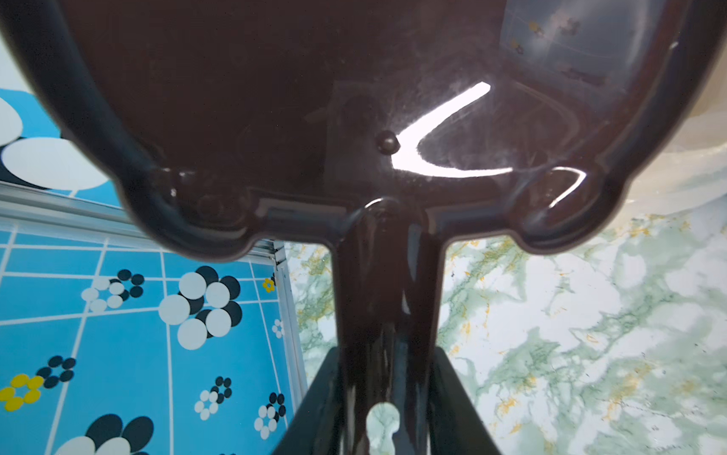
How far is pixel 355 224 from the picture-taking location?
7.8 cm

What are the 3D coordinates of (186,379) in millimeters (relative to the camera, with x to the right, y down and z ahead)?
(-268, 214, 482)

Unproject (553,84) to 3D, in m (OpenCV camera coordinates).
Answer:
(0.050, -0.035, 0.068)

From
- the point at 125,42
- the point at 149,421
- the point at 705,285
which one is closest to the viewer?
the point at 125,42

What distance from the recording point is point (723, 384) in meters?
0.268

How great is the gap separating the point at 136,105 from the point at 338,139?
0.049 meters

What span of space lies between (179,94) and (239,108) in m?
0.014

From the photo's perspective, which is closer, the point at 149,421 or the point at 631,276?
the point at 631,276

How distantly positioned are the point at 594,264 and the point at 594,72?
36.0cm

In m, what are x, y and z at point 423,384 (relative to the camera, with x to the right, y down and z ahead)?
(0.017, 0.039, 0.081)

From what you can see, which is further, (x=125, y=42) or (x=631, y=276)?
(x=631, y=276)

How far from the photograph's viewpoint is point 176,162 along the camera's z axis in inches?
2.98

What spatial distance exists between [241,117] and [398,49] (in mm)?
42

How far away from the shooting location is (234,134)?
73mm

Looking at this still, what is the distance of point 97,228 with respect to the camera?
1.483 feet

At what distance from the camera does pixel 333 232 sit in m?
0.079

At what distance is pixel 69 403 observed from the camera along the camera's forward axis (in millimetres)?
379

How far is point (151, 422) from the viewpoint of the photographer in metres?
0.430

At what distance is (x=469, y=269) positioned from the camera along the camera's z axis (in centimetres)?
42.1

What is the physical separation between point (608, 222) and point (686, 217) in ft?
1.228

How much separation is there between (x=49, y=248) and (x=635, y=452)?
73.0 centimetres

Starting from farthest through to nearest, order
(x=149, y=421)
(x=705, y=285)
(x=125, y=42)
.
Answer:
(x=149, y=421)
(x=705, y=285)
(x=125, y=42)

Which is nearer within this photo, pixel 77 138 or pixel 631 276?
pixel 77 138
